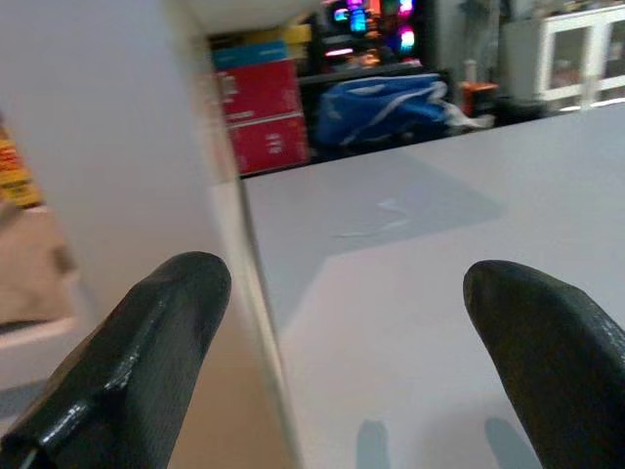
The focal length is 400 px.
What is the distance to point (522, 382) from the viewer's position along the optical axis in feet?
0.264

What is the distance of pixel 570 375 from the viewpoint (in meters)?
0.067

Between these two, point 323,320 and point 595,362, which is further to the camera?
point 323,320

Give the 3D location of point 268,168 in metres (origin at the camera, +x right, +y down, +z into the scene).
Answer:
(-0.106, -0.140, 0.855)

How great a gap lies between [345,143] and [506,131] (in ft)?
1.137

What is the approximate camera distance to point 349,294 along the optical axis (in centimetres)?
37.7

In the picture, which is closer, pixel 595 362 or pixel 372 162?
pixel 595 362

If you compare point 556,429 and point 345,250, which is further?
point 345,250

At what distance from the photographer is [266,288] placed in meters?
0.411

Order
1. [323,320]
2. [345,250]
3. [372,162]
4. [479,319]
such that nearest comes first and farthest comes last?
[479,319]
[323,320]
[345,250]
[372,162]

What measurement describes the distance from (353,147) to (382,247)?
52.3 centimetres

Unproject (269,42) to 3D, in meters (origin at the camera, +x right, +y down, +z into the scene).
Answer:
(-0.104, -0.410, 0.848)

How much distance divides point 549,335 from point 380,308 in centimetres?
28.3

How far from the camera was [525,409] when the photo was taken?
8.0 centimetres

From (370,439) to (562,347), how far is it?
20.2 centimetres

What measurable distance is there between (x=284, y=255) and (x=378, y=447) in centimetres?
26.5

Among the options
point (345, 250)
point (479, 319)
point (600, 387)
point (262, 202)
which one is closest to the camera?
point (600, 387)

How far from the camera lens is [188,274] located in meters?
0.083

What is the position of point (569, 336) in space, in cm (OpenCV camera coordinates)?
(4.4, 1.8, 6.8)

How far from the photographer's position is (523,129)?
836mm

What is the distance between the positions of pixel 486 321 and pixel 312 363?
225mm

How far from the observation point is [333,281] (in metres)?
0.401

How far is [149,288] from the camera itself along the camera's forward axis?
7.5 cm
